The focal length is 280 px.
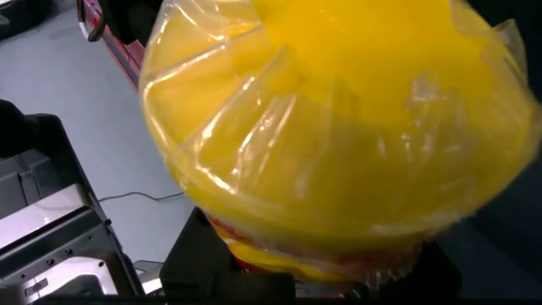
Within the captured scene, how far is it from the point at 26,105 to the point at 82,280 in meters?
1.804

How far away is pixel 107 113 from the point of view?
1.597 meters

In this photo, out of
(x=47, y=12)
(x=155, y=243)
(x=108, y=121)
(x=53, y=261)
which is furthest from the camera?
(x=47, y=12)

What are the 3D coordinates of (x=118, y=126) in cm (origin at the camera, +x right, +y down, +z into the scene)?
(-84.9, -16.0, 155.2)

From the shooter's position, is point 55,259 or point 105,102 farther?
point 105,102

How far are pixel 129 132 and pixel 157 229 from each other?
591mm

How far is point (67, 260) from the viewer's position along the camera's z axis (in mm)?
413

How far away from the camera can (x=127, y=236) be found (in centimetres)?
126.6

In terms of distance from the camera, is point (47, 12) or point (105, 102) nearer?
point (105, 102)

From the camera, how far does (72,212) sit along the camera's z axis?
0.441 metres

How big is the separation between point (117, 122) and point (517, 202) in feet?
5.621

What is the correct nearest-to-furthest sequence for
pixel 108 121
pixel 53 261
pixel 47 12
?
pixel 53 261 < pixel 108 121 < pixel 47 12

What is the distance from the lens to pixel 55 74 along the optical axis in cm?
176.7

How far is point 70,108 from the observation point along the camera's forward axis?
163.2 centimetres

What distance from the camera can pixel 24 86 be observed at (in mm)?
1740

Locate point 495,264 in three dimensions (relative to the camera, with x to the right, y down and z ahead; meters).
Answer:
(0.206, 0.100, 0.255)

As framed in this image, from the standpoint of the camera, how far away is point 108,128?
1.550 metres

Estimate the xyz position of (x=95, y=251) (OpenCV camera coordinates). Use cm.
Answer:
(-26.9, 14.7, 42.9)

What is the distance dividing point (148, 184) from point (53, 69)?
113.9cm

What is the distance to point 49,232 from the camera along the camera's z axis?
1.409ft

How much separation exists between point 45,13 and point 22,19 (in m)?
0.145

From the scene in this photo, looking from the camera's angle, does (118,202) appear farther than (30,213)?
Yes

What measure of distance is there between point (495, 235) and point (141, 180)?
1416mm
